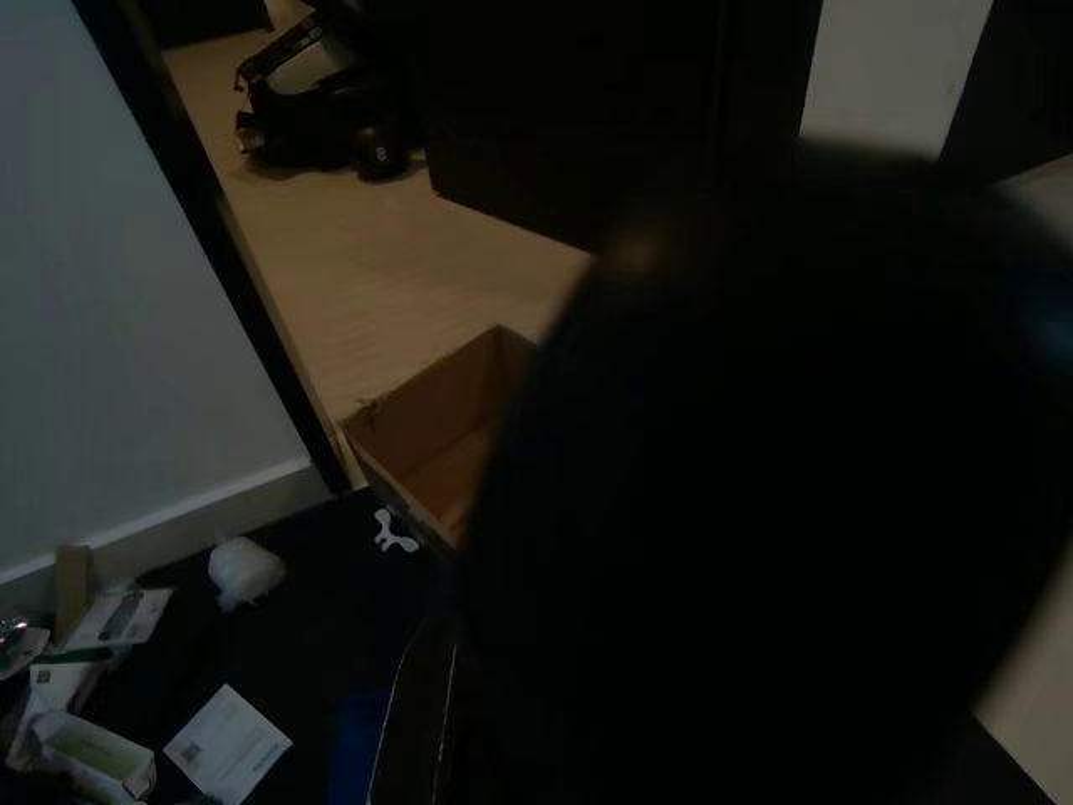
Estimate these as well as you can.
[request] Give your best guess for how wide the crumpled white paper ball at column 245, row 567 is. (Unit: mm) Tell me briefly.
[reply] Roughly 87 millimetres.
